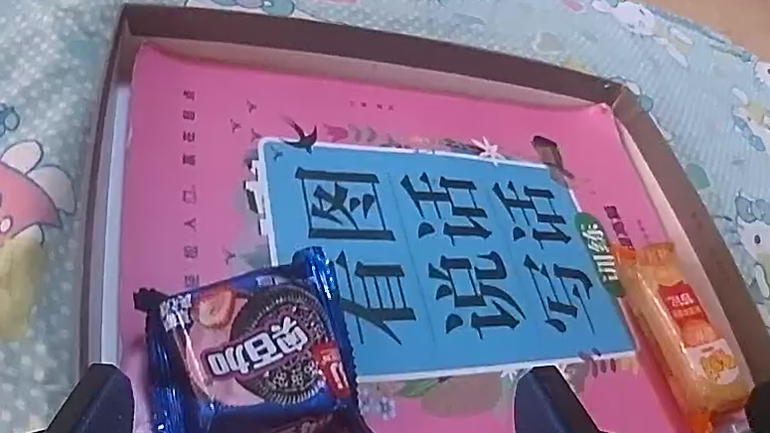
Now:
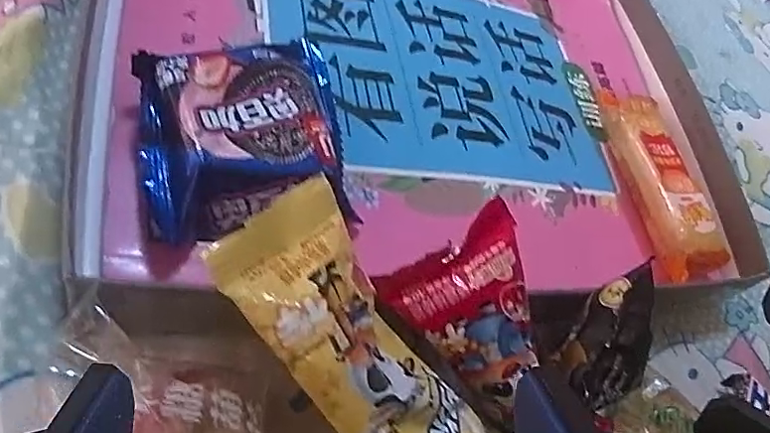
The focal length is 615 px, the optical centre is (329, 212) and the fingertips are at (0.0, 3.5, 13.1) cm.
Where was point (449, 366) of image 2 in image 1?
out of view
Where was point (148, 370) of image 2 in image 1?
out of view
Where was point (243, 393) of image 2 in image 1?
out of view
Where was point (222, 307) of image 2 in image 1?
out of view
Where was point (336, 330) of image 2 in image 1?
out of view
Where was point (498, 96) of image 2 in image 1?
[511, 271]
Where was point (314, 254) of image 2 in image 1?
out of view
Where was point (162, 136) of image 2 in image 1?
[172, 378]
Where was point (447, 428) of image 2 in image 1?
out of view
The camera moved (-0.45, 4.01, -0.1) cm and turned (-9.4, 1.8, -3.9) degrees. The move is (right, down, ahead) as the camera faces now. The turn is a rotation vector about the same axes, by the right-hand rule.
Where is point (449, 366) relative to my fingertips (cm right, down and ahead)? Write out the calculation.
Match in image 1: out of view, so can't triangulate
Depth: about 15.9 cm
Right of the camera: about 3.2 cm
Down from the camera: about 4.1 cm
From the fingertips = (right, down, depth) - fingertips = (3.2, 4.1, 15.9) - (0.0, 3.5, 13.1) = (3.2, 0.6, 2.8) cm
Is that point where the fingertips would close? no
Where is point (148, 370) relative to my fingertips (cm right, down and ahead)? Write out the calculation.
Match in image 1: out of view, so can't triangulate
Depth: about 13.9 cm
Right of the camera: about -4.3 cm
Down from the camera: about 3.8 cm
From the fingertips = (right, down, depth) - fingertips = (-4.3, 3.8, 13.9) - (0.0, 3.5, 13.1) = (-4.3, 0.3, 0.8) cm
Is that point where the fingertips would close? maybe
